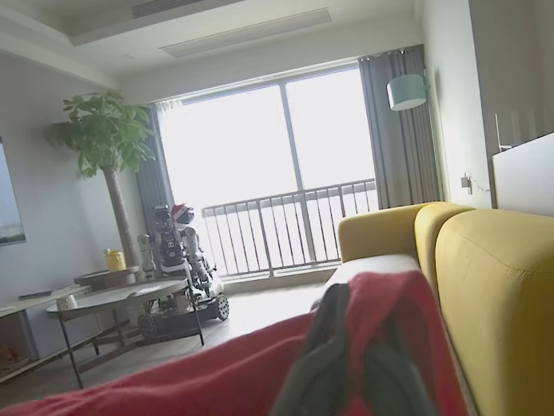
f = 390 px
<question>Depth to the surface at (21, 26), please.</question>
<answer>2.98m</answer>
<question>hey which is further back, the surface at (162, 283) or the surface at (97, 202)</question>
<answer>the surface at (97, 202)</answer>
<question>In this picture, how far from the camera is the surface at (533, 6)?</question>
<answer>1.55m</answer>
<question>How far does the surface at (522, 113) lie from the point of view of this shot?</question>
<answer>1.56m</answer>
